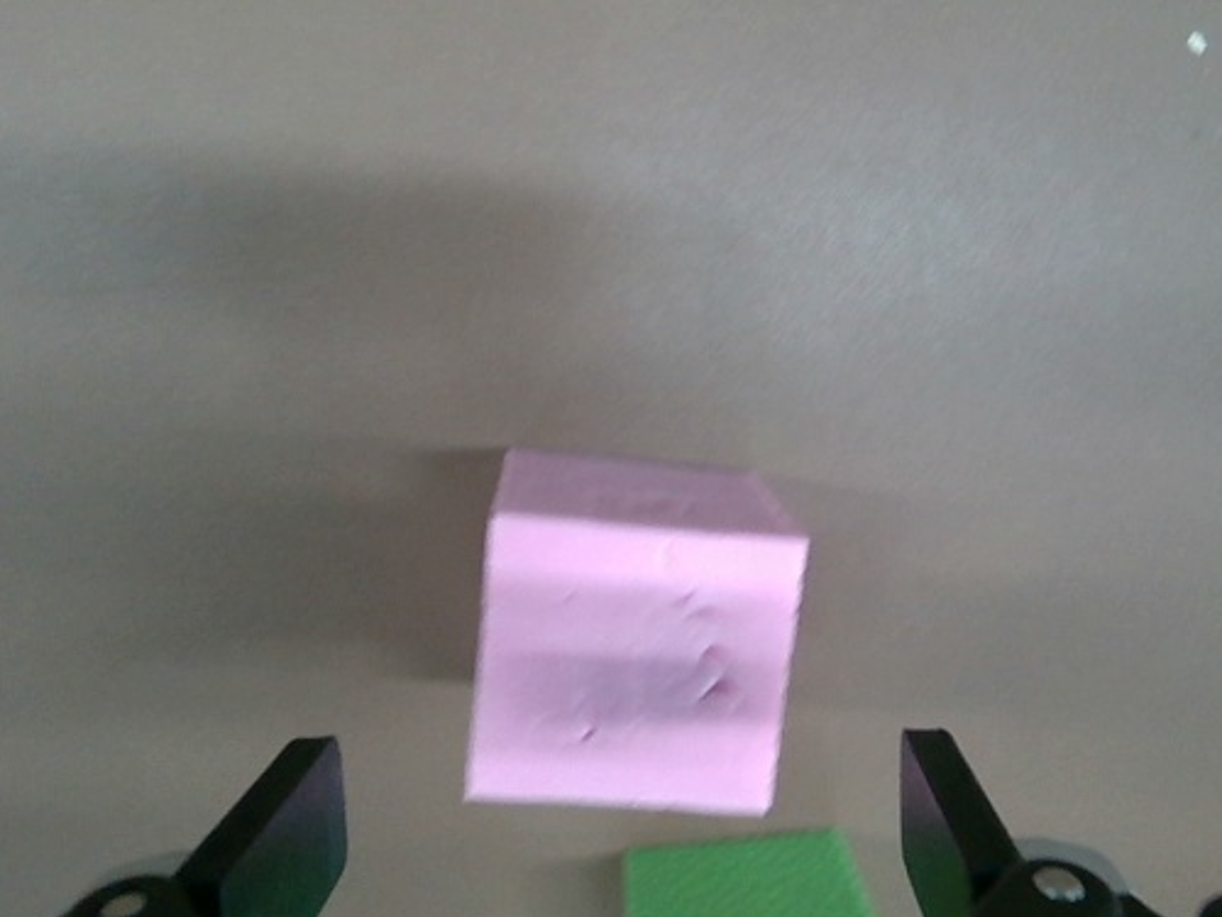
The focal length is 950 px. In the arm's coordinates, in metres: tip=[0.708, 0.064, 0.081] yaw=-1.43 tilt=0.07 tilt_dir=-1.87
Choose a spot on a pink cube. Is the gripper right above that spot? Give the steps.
Pink cube: pixel (636, 632)
Where the gripper would land: (621, 677)
Gap right in the image ≈ 0.003 m
Gap up in the image ≈ 0.010 m
Image right, in the arm's axes = (cos(yaw), sin(yaw)) = (cos(-1.43), sin(-1.43)) = (0.140, -0.990)
Image up, in the arm's axes = (-sin(yaw), cos(yaw)) = (0.990, 0.140)
Move = gap right · image right + gap up · image up = 0.003 · (0.140, -0.990) + 0.010 · (0.990, 0.140) = (0.010, -0.002) m
Target = tip + move = (0.708, 0.064) + (0.010, -0.002) = (0.718, 0.062) m
Distance to move = √(0.010² + (-0.002)²) = 0.010 m
Lined up (within 0.02 m)? 0.010 < 0.02, so yes
